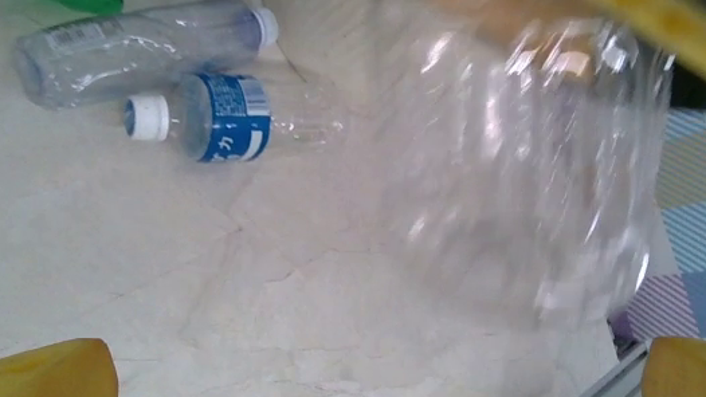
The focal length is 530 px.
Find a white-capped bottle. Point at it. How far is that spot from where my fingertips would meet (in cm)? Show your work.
Where the fingertips would meet: at (378, 367), depth ≈ 9.3 cm
White-capped bottle: at (95, 59), depth ≈ 32.2 cm
Ahead = object depth - fingertip depth = 32.2 - 9.3 = 22.9 cm
Right of the fingertips ≈ -17.1 cm
Down from the fingertips ≈ -10.2 cm
Straight-line distance = sqrt(ahead^2 + right^2 + down^2) = sqrt(22.9^2 + (-17.1)^2 + (-10.2)^2) = 30.3 cm
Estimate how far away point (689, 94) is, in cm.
13.8
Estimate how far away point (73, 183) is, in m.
0.342
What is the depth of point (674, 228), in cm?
69.7
